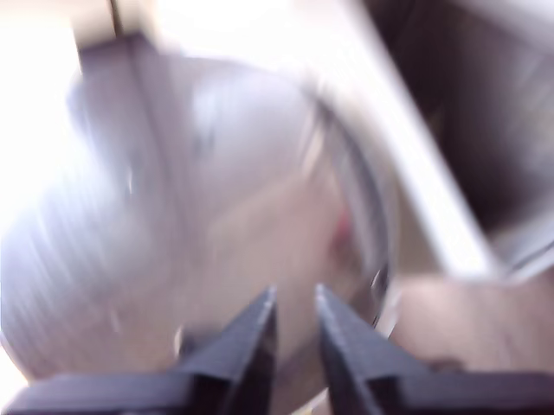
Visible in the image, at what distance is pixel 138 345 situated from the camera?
0.251 m

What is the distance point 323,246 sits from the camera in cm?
29.0

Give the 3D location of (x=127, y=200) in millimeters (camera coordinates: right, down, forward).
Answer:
(-112, -11, 276)

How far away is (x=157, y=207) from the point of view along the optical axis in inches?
10.96

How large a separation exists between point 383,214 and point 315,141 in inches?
3.16

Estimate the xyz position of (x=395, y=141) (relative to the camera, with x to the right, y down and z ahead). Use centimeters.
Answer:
(8.8, -6.1, 32.0)

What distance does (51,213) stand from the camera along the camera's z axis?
0.265 m

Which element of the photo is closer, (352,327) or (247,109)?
(352,327)

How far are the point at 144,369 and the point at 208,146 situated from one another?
0.528 feet

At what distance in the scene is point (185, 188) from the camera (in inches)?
11.25

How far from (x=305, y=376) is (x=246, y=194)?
5.31 inches

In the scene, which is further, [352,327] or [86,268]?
[86,268]

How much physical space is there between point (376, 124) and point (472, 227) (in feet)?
0.374

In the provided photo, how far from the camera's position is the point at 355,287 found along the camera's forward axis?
286mm

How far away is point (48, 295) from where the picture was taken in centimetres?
25.1

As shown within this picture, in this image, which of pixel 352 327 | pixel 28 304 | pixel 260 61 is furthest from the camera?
pixel 260 61

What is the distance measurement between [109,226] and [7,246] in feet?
0.206

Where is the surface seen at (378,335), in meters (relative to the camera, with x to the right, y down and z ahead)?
(0.022, 0.029, 0.096)

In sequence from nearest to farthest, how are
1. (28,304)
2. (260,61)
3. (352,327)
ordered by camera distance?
1. (352,327)
2. (28,304)
3. (260,61)

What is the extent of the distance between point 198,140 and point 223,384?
0.817ft

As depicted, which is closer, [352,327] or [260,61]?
[352,327]

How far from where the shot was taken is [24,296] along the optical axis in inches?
9.79

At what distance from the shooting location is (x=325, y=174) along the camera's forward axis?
30.8cm
